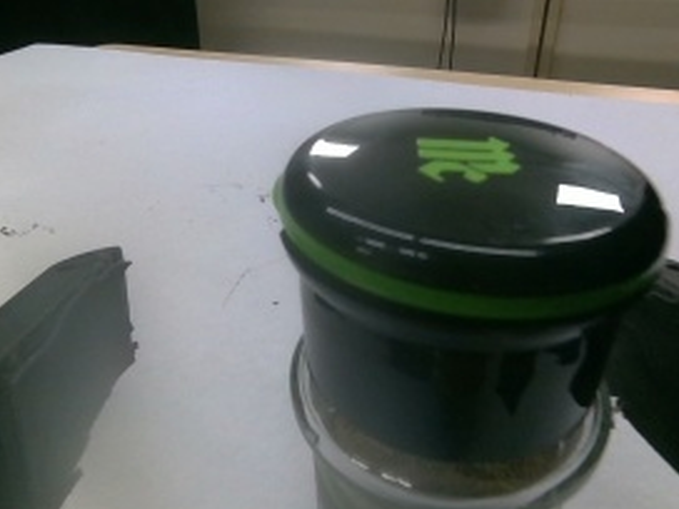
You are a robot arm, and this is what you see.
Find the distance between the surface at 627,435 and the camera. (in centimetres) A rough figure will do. 16 cm, roughly.
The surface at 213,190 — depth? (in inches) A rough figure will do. 11 in from the camera.
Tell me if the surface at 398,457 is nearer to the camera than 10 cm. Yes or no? Yes
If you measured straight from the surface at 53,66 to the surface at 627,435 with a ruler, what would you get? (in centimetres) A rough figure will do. roughly 58 cm
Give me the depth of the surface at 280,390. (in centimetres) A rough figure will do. Looks like 18 cm.
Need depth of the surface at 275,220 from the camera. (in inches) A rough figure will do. Roughly 10 in.
